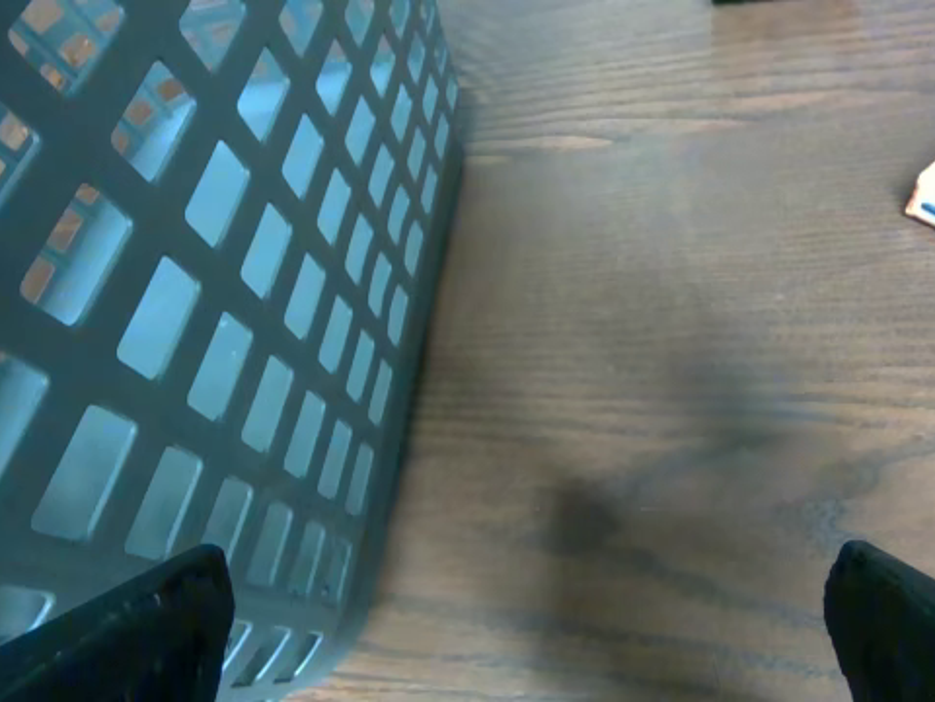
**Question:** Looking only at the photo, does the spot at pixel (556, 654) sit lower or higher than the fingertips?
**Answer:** lower

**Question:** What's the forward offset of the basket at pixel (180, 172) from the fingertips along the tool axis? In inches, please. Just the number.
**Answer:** 2.7

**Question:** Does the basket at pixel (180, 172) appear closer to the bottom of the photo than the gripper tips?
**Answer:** no

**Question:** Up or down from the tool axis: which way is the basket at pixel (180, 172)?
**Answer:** up

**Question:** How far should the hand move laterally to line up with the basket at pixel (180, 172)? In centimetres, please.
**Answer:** 7.5 left

